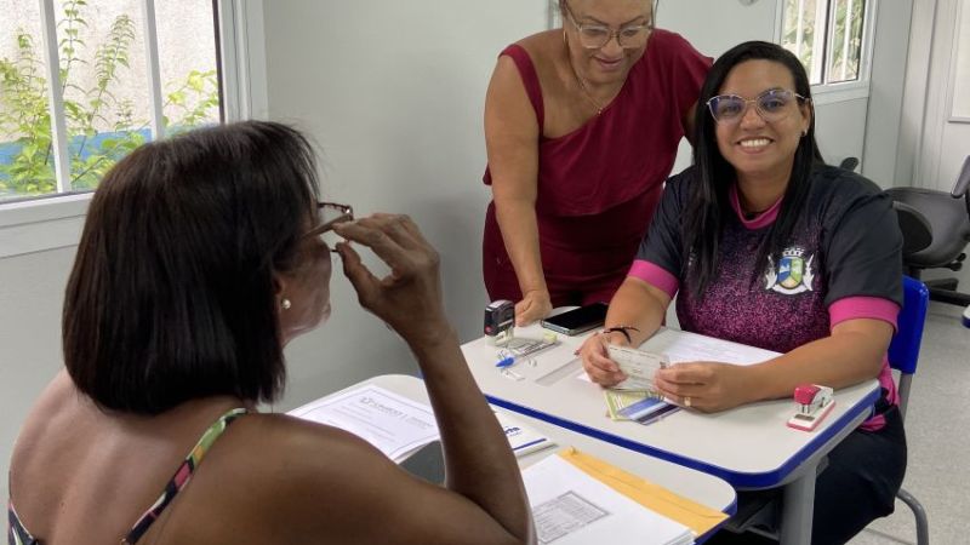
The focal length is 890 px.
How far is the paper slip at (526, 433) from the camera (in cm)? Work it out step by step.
Edges: (499, 410), (521, 457)
Physical size across the view ≈ 7.9 cm
Size in pixels = √((521 − 499)² + (457 − 410)²) = 52 px
Distance from the camera = focal length × physical size ÷ size in pixels = 890 × 7.9 ÷ 52 = 135.2 cm
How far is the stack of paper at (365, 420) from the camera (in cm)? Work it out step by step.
Edges: (288, 413), (439, 438)
Physical size across the view ≈ 24.8 cm
Size in pixels = √((439 − 288)² + (438 − 413)²) = 153 px
Distance from the camera = focal length × physical size ÷ size in pixels = 890 × 24.8 ÷ 153 = 144.3 cm
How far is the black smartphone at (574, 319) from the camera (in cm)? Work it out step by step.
Edges: (543, 327), (608, 305)
Physical size across the view ≈ 14.8 cm
Size in pixels = √((608 − 543)² + (327 − 305)²) = 69 px
Distance from the camera = focal length × physical size ÷ size in pixels = 890 × 14.8 ÷ 69 = 190.9 cm
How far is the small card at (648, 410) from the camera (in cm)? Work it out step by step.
Edges: (618, 414), (678, 407)
Physical size across the view ≈ 10.0 cm
Size in pixels = √((678 − 618)² + (414 − 407)²) = 60 px
Distance from the camera = focal length × physical size ÷ size in pixels = 890 × 10.0 ÷ 60 = 148.3 cm
